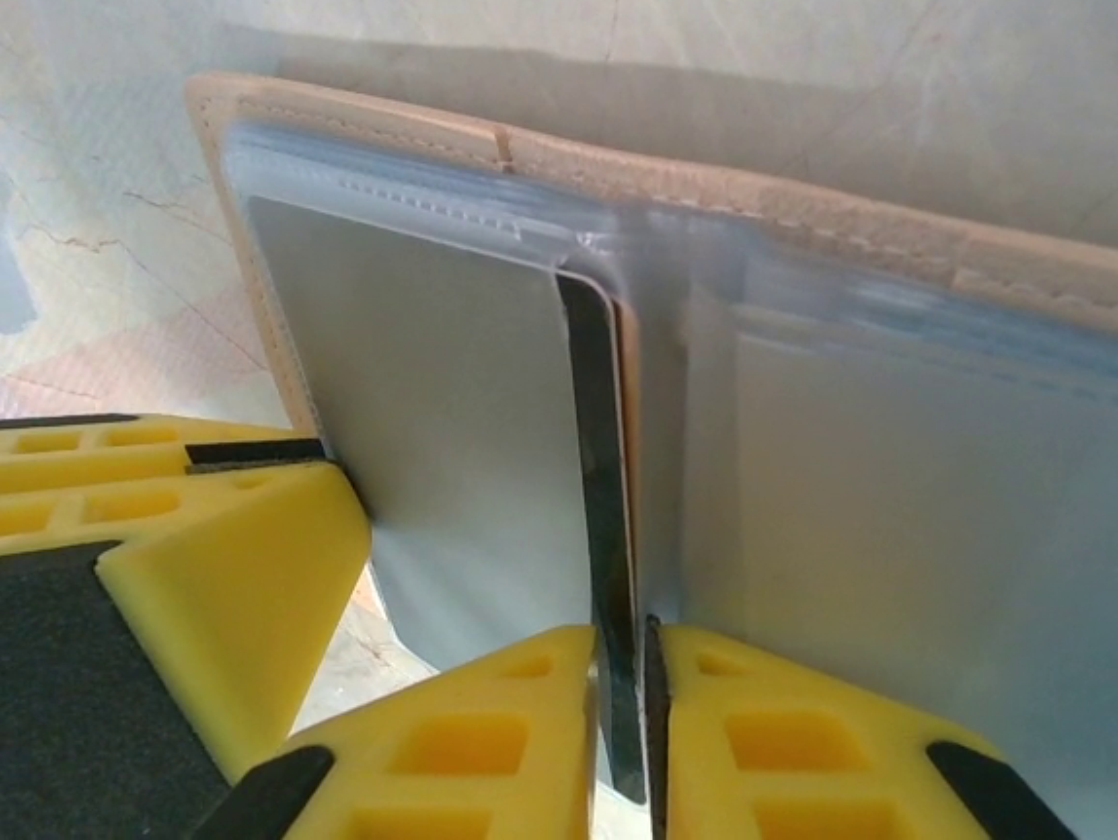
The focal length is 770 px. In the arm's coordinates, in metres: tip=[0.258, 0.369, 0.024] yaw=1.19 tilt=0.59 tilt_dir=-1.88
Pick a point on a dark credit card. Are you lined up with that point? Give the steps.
Dark credit card: pixel (600, 472)
Where the gripper would land: (646, 636)
Error right in the image ≈ -0.007 m
Error up in the image ≈ 0.023 m
Image right, in the arm's axes = (cos(yaw), sin(yaw)) = (cos(1.19), sin(1.19)) = (0.372, 0.928)
Image up, in the arm's axes = (-sin(yaw), cos(yaw)) = (-0.928, 0.372)
Move = error right * image right + error up * image up = -0.007 * (0.372, 0.928) + 0.023 * (-0.928, 0.372) = (-0.024, 0.002) m
Target = tip + move = (0.258, 0.369) + (-0.024, 0.002) = (0.234, 0.371) m
Length of the move = sqrt((-0.024)^2 + 0.002^2) = 0.024 m
Lined up (within 0.02 m)? 0.024 >= 0.02, so no
